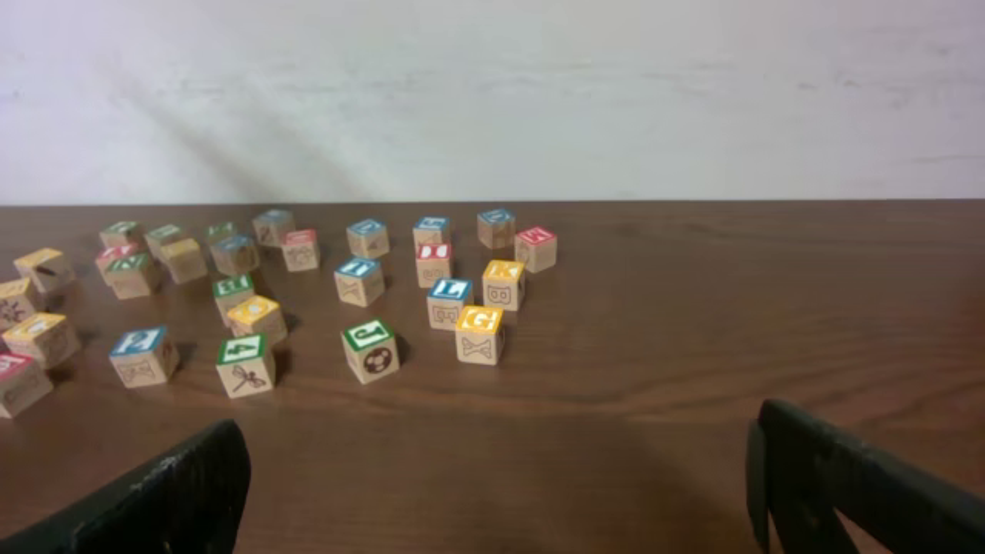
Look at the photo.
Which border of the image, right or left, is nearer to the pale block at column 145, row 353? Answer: left
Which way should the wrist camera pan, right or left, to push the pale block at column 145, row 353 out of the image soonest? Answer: right
